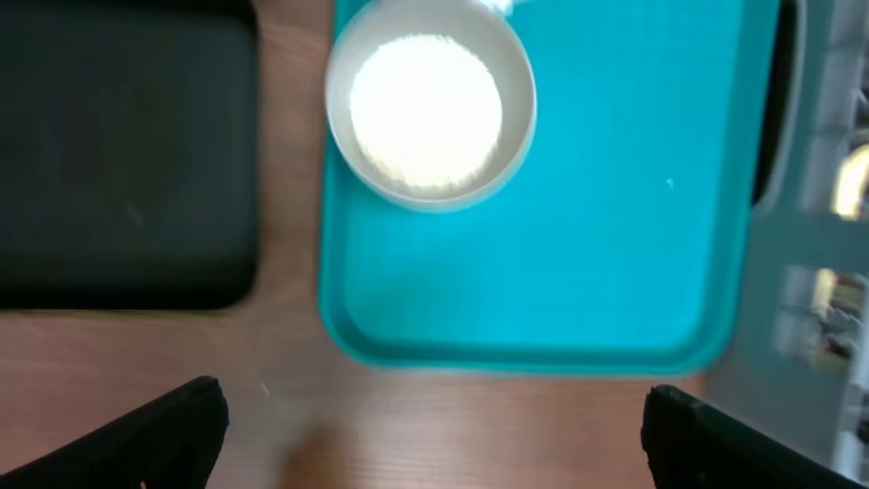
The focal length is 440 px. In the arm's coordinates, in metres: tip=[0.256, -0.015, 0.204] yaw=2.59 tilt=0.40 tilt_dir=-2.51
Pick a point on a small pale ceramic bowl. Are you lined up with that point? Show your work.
Small pale ceramic bowl: pixel (456, 19)
Going straight down, the gripper lands at: (387, 268)
Gap right in the image ~ 0.040 m
Gap up in the image ~ 0.154 m
Image right, in the arm's axes = (cos(yaw), sin(yaw)) = (cos(2.59), sin(2.59)) = (-0.852, 0.524)
Image up, in the arm's axes = (-sin(yaw), cos(yaw)) = (-0.524, -0.852)
Move = gap right * image right + gap up * image up = 0.040 * (-0.852, 0.524) + 0.154 * (-0.524, -0.852) = (-0.115, -0.110) m
Target = tip + move = (0.256, -0.015) + (-0.115, -0.110) = (0.141, -0.125) m
Length of the move = sqrt((-0.115)**2 + (-0.110)**2) = 0.159 m
Lined up (within 0.02 m)? 0.159 >= 0.02, so no
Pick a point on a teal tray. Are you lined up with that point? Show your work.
Teal tray: pixel (572, 279)
Going straight down, the gripper lands at: (387, 268)
Gap right in the image ~ 0.134 m
Gap up in the image ~ -0.010 m
Image right, in the arm's axes = (cos(yaw), sin(yaw)) = (cos(2.59), sin(2.59)) = (-0.852, 0.524)
Image up, in the arm's axes = (-sin(yaw), cos(yaw)) = (-0.524, -0.852)
Move = gap right * image right + gap up * image up = 0.134 * (-0.852, 0.524) + (-0.010) * (-0.524, -0.852) = (-0.109, 0.079) m
Target = tip + move = (0.256, -0.015) + (-0.109, 0.079) = (0.147, 0.064) m
Length of the move = sqrt((-0.109)**2 + 0.079**2) = 0.135 m
Lined up (within 0.02 m)? 0.135 >= 0.02, so no
